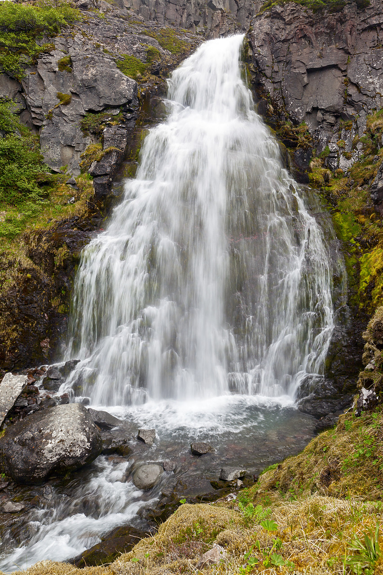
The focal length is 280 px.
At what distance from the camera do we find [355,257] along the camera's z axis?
10.6 metres

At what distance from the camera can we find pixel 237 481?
545cm

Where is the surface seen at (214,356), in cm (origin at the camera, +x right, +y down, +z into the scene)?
(86, 253, 1016)

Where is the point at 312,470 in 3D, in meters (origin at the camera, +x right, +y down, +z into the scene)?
(1.67, 2.52, 3.79)

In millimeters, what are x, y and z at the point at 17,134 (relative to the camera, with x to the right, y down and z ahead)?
(-9254, -8097, 14625)

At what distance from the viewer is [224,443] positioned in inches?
273

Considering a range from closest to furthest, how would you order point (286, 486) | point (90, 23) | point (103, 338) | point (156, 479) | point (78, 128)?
point (286, 486), point (156, 479), point (103, 338), point (78, 128), point (90, 23)

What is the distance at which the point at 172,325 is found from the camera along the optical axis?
34.0ft

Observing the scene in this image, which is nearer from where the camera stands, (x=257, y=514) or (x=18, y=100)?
(x=257, y=514)

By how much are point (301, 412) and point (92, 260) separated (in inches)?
367

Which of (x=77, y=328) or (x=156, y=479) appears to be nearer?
(x=156, y=479)

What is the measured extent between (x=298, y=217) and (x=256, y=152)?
4.73m

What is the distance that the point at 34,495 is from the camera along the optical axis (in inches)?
219

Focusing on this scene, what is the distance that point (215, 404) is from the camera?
8.89 metres

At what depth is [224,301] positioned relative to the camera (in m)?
10.9

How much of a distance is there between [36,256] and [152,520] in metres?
9.54

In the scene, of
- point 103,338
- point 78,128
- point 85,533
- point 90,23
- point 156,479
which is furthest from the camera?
point 90,23

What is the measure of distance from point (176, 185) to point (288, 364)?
9.46 metres

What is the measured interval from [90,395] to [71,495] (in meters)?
3.58

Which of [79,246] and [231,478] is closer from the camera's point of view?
[231,478]

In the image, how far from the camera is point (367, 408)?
4090 millimetres

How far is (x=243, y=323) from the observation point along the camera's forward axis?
34.7 feet

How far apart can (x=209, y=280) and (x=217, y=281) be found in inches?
11.5
